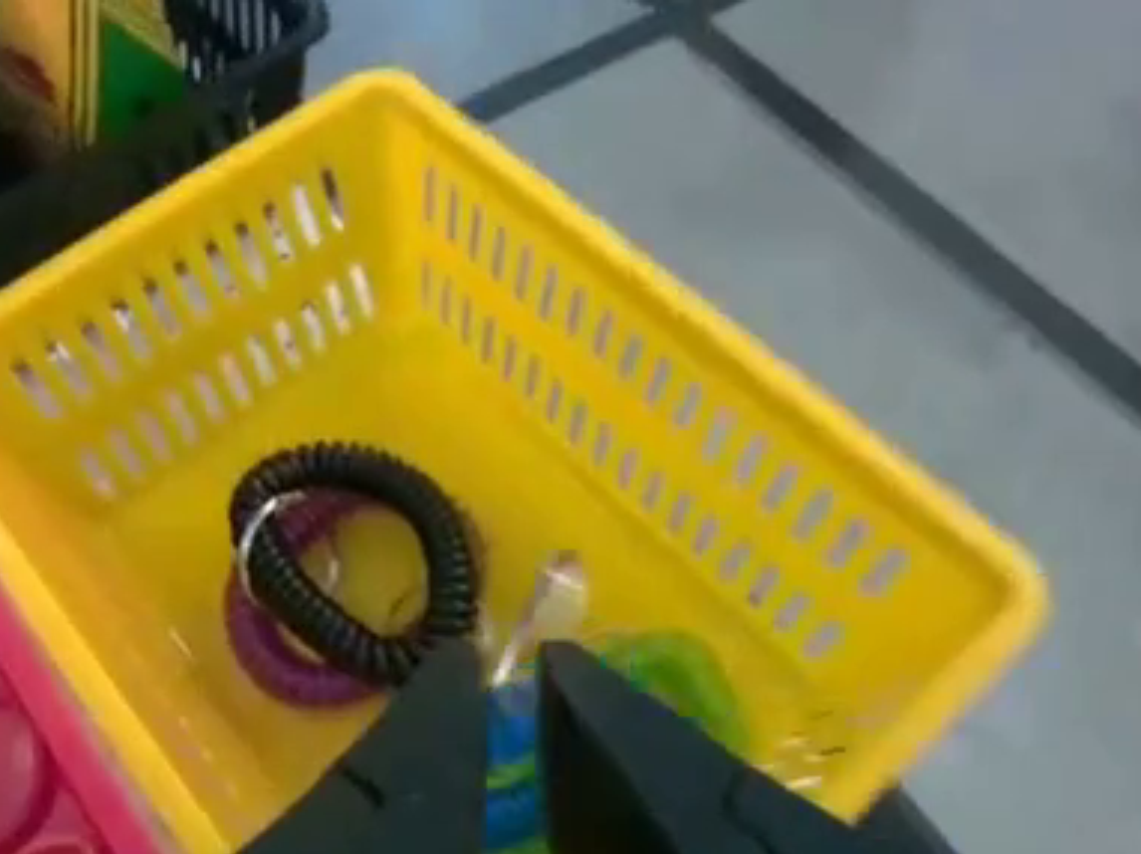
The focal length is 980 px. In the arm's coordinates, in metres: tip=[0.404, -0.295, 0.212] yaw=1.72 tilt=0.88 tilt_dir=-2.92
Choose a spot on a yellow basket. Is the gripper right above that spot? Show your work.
Yellow basket: at (739, 449)
Going straight down, the gripper lands at: (529, 851)
Error right in the picture: about 0.038 m
Error up in the picture: about 0.057 m
Picture right, in the arm's axes = (cos(yaw), sin(yaw)) = (cos(1.72), sin(1.72)) = (-0.149, 0.989)
Picture up, in the arm's axes = (-sin(yaw), cos(yaw)) = (-0.989, -0.149)
Move = error right * picture right + error up * picture up = 0.038 * (-0.149, 0.989) + 0.057 * (-0.989, -0.149) = (-0.062, 0.029) m
Goal = tip + move = (0.404, -0.295) + (-0.062, 0.029) = (0.342, -0.266) m
Distance to move = sqrt((-0.062)^2 + 0.029^2) = 0.068 m
Lined up (within 0.02 m)? 0.068 >= 0.02, so no
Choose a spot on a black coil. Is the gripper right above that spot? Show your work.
Black coil: at (356, 538)
Going straight down, the gripper lands at: (529, 851)
Error right in the picture: about -0.034 m
Error up in the picture: about 0.064 m
Picture right, in the arm's axes = (cos(yaw), sin(yaw)) = (cos(1.72), sin(1.72)) = (-0.149, 0.989)
Picture up, in the arm's axes = (-sin(yaw), cos(yaw)) = (-0.989, -0.149)
Move = error right * picture right + error up * picture up = -0.034 * (-0.149, 0.989) + 0.064 * (-0.989, -0.149) = (-0.058, -0.043) m
Goal = tip + move = (0.404, -0.295) + (-0.058, -0.043) = (0.346, -0.338) m
Distance to move = sqrt((-0.058)^2 + (-0.043)^2) = 0.072 m
Lined up (within 0.02 m)? 0.072 >= 0.02, so no
